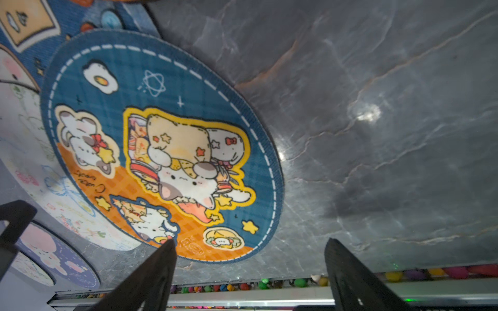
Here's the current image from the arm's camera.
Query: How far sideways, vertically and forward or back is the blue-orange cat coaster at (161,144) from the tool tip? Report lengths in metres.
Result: 0.06 m to the left, 0.04 m up and 0.04 m forward from the fingertips.
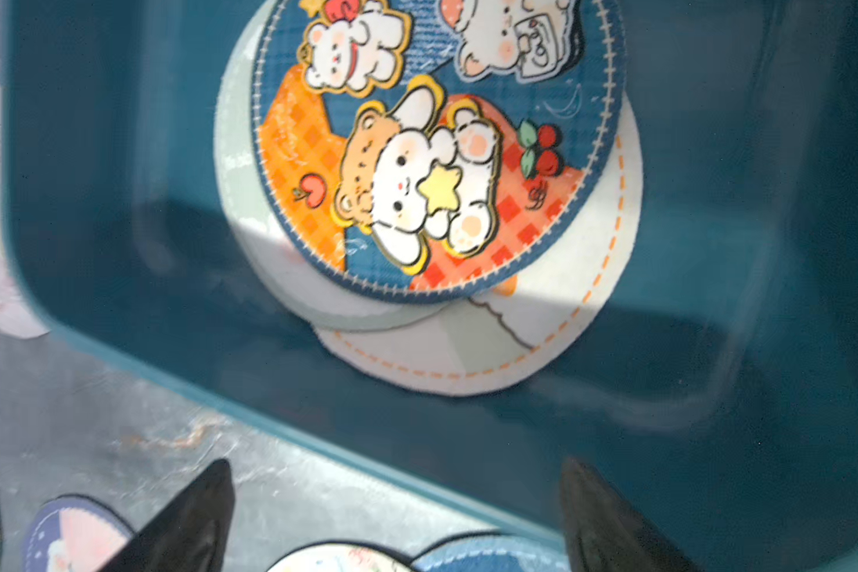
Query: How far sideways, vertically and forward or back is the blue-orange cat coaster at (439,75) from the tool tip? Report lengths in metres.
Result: 0.02 m to the right, 0.08 m up and 0.13 m forward from the fingertips.
